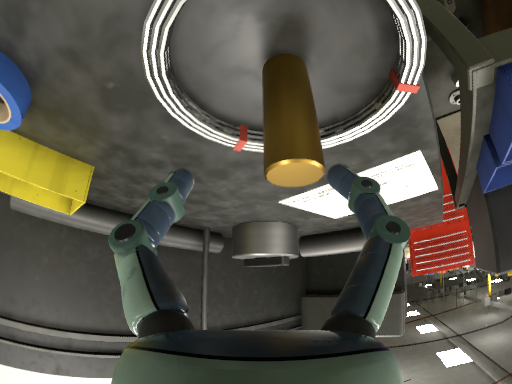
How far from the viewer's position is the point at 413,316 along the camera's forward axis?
9057mm

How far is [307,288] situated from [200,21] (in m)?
1.207

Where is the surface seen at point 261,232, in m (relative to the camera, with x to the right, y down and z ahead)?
(0.014, 0.105, 0.581)

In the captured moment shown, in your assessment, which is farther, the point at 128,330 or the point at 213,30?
the point at 128,330

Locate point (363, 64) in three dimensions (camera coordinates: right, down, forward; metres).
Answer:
(0.082, -0.097, 0.141)

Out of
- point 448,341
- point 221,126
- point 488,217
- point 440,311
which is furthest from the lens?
point 440,311

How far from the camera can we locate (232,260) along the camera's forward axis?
83.4 cm

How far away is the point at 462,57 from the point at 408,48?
4.98 inches

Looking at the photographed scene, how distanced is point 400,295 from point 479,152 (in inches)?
26.51

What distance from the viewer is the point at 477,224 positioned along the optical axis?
1.393 ft

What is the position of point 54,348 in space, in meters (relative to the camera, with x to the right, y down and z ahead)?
(-0.522, 0.405, 0.318)

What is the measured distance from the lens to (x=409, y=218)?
0.609 metres

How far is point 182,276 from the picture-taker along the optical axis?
0.674 meters

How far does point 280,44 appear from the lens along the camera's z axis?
0.133 m

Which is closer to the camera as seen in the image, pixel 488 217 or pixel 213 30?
pixel 213 30

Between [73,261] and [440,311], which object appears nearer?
[73,261]

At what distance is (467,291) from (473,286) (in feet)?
23.051

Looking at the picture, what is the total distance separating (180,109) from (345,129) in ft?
0.497

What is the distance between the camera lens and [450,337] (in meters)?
4.465

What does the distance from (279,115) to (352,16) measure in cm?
8.6

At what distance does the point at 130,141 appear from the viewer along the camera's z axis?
24.1cm

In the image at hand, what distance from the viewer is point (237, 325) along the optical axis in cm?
76.1

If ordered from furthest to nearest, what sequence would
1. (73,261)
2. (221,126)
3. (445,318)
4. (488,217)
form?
(445,318) > (73,261) > (488,217) > (221,126)
